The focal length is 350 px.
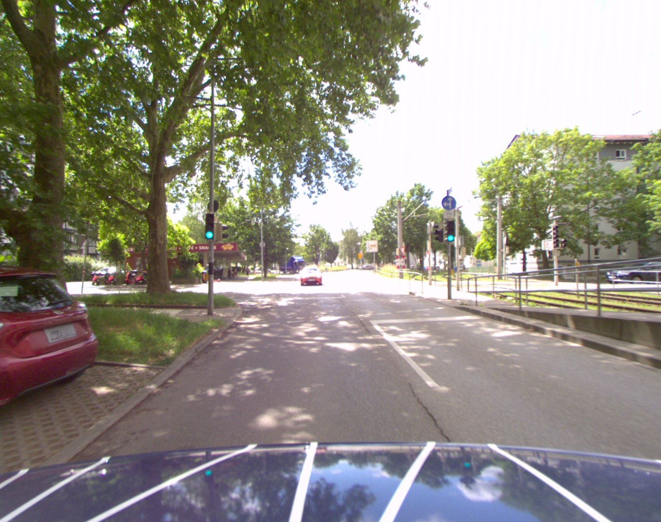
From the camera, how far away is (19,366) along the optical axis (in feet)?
10.4

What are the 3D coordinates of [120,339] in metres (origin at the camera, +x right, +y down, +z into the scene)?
(-4.03, 1.49, 6.40)

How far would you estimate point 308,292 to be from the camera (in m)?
21.0

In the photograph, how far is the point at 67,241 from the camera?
5.76m

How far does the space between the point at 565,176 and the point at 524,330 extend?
27804 mm

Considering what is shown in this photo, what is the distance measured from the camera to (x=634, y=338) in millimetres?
5471

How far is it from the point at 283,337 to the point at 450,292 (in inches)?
484

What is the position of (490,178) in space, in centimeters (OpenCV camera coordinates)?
(1493, -772, 3355)

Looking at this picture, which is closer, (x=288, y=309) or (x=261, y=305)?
(x=288, y=309)

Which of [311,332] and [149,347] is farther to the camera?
[311,332]

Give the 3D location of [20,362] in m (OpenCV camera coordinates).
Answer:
(-3.01, 0.98, 3.19)

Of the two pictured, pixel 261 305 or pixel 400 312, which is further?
pixel 261 305

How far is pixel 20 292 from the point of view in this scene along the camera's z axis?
3551mm

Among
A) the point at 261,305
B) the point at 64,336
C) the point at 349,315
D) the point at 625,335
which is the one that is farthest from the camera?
the point at 261,305

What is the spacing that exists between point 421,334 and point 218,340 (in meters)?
4.77

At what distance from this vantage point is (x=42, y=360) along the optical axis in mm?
3392

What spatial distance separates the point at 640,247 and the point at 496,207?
19.0 m

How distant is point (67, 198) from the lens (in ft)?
22.4

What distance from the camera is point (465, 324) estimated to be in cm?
931

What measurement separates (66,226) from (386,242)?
52.4 meters

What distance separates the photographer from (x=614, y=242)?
103ft

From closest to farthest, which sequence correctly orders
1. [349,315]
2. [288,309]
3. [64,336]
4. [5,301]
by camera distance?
[5,301]
[64,336]
[349,315]
[288,309]

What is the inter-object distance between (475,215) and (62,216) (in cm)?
3600
